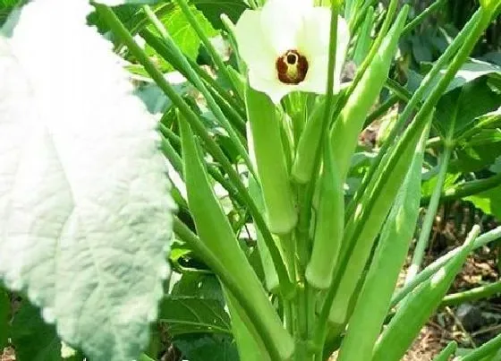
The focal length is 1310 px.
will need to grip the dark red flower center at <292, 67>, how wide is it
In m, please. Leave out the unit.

0.018

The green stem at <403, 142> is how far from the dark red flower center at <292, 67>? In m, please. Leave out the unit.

0.076

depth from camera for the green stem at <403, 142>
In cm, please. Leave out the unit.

72.5

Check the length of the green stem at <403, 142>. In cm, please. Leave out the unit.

19.4

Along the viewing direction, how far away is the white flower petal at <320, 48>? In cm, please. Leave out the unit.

72.6

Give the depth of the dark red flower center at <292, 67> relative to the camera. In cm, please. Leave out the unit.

73.6

